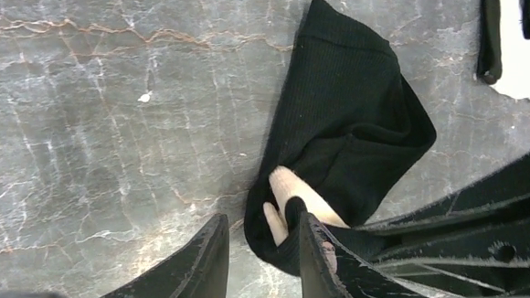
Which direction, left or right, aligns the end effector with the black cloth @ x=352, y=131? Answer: Right
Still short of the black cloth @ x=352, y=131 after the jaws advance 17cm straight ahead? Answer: No
